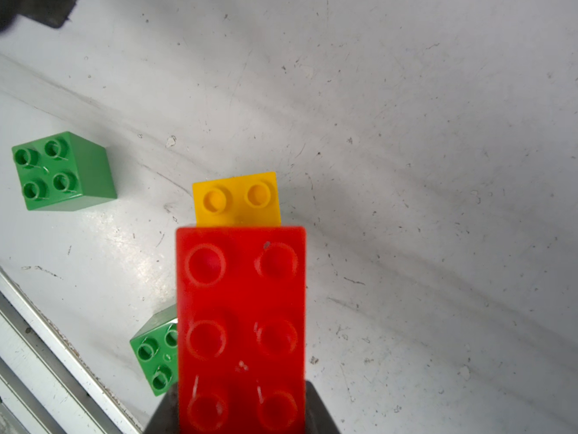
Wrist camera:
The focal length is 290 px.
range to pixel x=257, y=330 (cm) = 7
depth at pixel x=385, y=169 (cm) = 20
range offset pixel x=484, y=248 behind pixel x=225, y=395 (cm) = 14
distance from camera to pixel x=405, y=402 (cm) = 20
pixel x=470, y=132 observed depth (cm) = 20
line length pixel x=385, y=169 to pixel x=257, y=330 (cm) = 15
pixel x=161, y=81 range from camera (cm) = 18
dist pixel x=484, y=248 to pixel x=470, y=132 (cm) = 7
